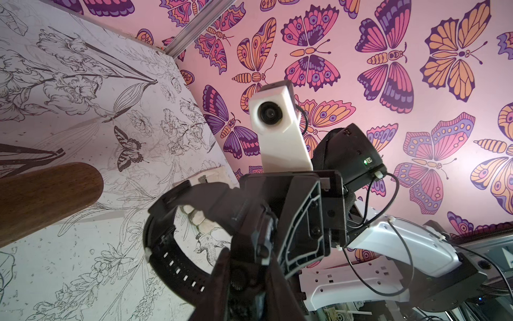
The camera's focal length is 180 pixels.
The black watch located at <168, 264> lies to the gripper's left.
From the end effector fingertips to the stand located at <47, 200> it is 8 inches.
The distance between the lens and the black watch located at <168, 264> is 5 inches.
In the eye-in-hand camera, the up/down gap between the gripper's aim and the black watch located at <168, 264> is 1 inch down.
